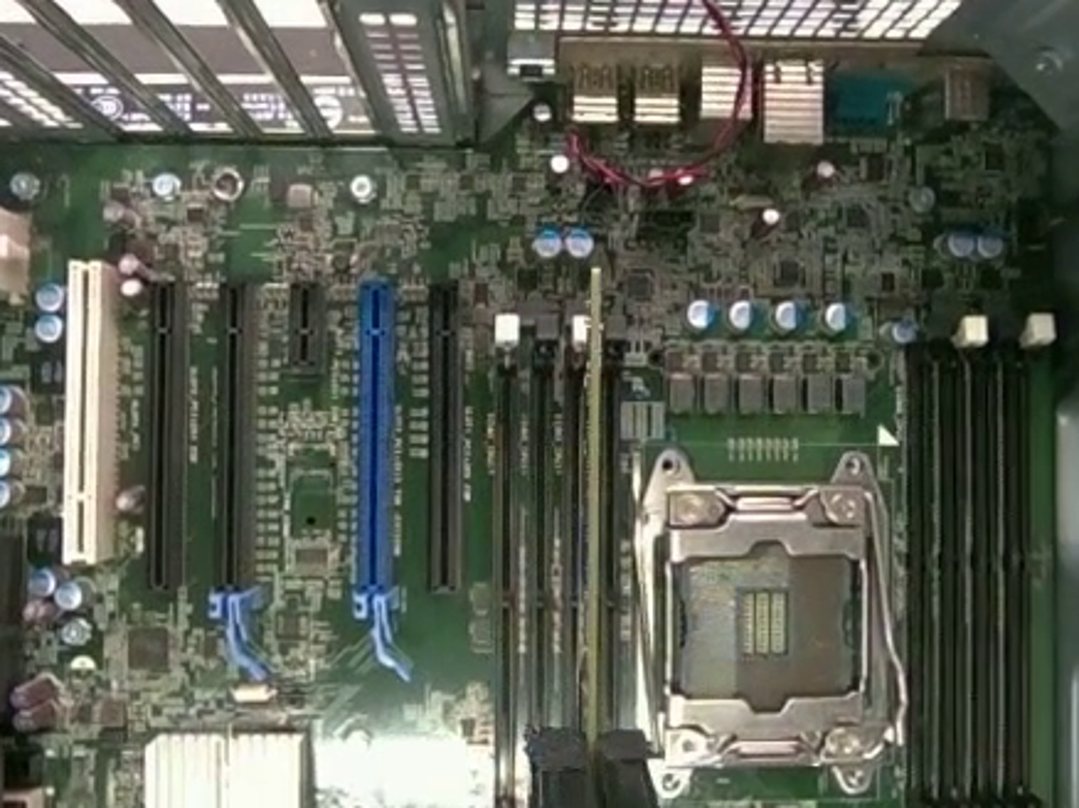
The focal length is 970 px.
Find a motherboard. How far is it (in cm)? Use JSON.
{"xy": [410, 459], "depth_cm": 28.9}
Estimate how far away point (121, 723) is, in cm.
28.1
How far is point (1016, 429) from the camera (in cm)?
29.1
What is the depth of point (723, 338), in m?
0.293
